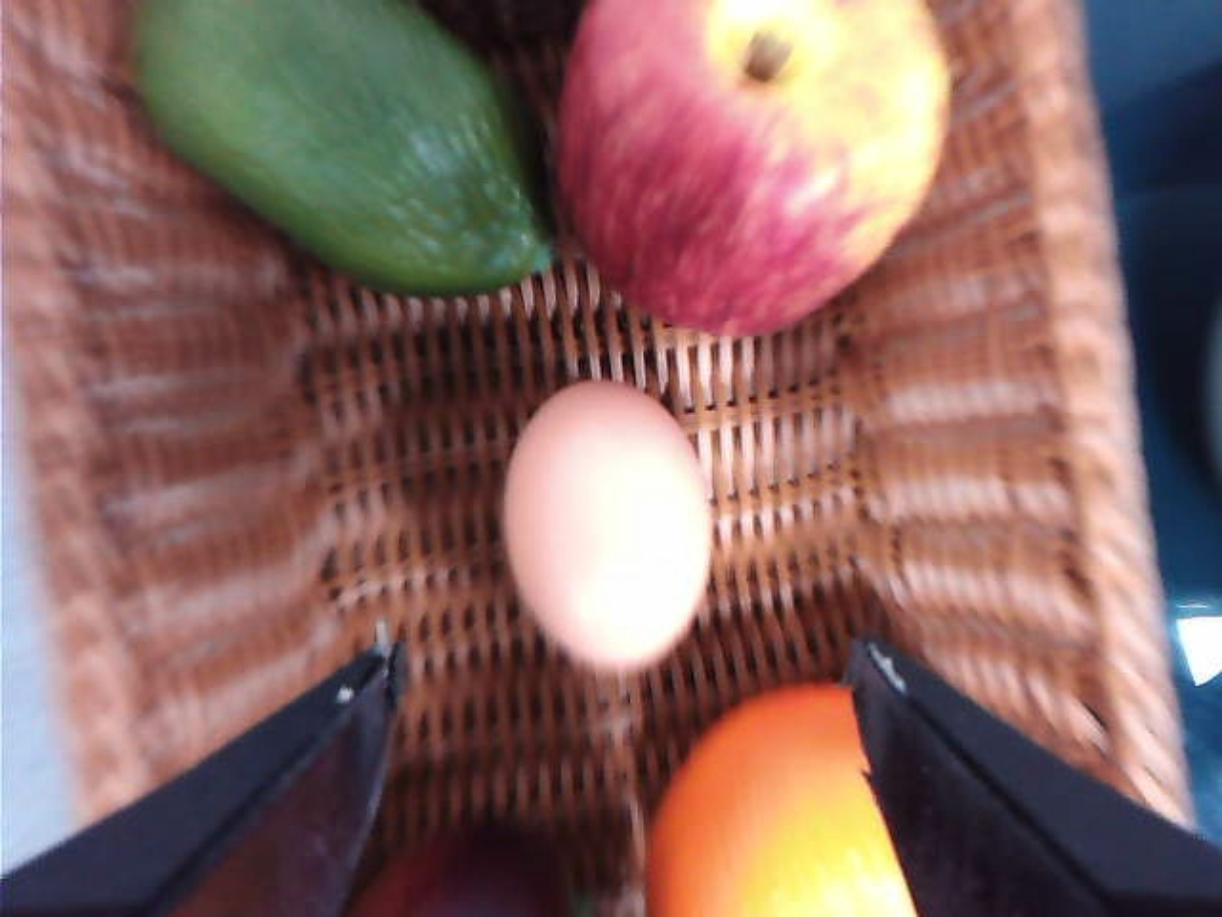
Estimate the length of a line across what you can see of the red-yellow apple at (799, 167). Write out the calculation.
Physical size: about 6.6 cm
Endpoints: (560, 167), (934, 167)
Size in pixels = 934 - 560 = 374 px
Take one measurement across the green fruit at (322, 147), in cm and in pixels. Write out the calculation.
Physical size: about 6.5 cm
Endpoints: (172, 147), (533, 147)
Size in pixels = 533 - 172 = 361 px
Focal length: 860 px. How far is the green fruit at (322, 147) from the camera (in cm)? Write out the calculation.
Distance = focal length * physical size / size in pixels = 860 * 6.5 / 361 = 15.5 cm
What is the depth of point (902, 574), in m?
0.209
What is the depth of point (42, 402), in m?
0.144
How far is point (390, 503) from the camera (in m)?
0.203
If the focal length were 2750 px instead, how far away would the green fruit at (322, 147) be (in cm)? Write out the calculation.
Distance = focal length * physical size / size in pixels = 2750 * 6.5 / 361 = 49.5 cm
